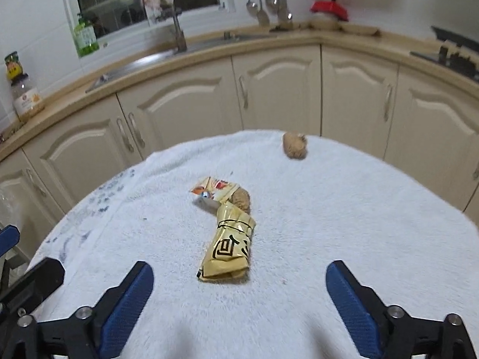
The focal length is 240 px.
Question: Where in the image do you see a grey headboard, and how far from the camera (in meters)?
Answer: I can't spot any grey headboard.

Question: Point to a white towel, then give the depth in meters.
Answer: (281, 348), 0.142 m

